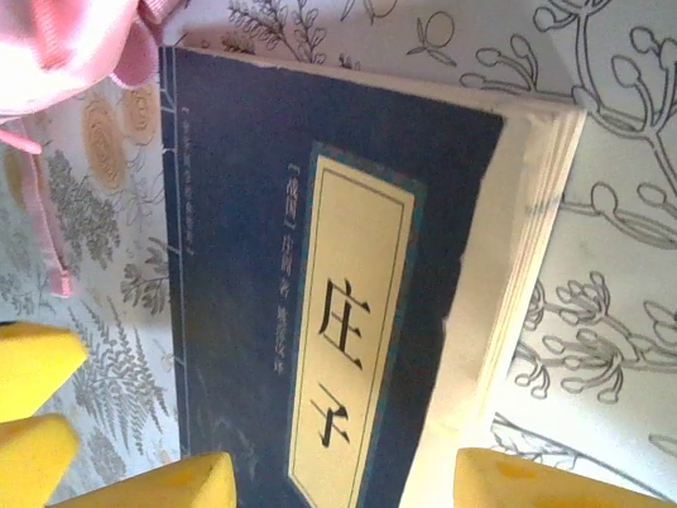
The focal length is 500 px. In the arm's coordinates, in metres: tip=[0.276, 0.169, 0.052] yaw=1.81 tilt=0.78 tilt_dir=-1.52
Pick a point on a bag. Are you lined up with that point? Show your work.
Bag: pixel (32, 46)
Going straight down, the gripper lands at: (387, 442)
Gap right in the picture: about -0.087 m
Gap up in the picture: about 0.082 m
Picture right, in the arm's axes = (cos(yaw), sin(yaw)) = (cos(1.81), sin(1.81)) = (-0.237, 0.972)
Picture up, in the arm's axes = (-sin(yaw), cos(yaw)) = (-0.972, -0.237)
Move = gap right * picture right + gap up * picture up = -0.087 * (-0.237, 0.972) + 0.082 * (-0.972, -0.237) = (-0.059, -0.104) m
Target = tip + move = (0.276, 0.169) + (-0.059, -0.104) = (0.217, 0.065) m
Length of the move = sqrt((-0.059)^2 + (-0.104)^2) = 0.120 m
Lined up (within 0.02 m)? 0.120 >= 0.02, so no
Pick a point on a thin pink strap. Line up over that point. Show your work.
Thin pink strap: pixel (54, 240)
Going straight down, the gripper lands at: (387, 442)
Gap right in the picture: about -0.276 m
Gap up in the picture: about 0.000 m
Picture right, in the arm's axes = (cos(yaw), sin(yaw)) = (cos(1.81), sin(1.81)) = (-0.237, 0.972)
Picture up, in the arm's axes = (-sin(yaw), cos(yaw)) = (-0.972, -0.237)
Move = gap right * picture right + gap up * picture up = -0.276 * (-0.237, 0.972) + 0.000 * (-0.972, -0.237) = (0.065, -0.268) m
Target = tip + move = (0.276, 0.169) + (0.065, -0.268) = (0.341, -0.099) m
Length of the move = sqrt(0.065^2 + (-0.268)^2) = 0.276 m
Lined up before the move (within 0.02 m)? 0.276 >= 0.02, so no
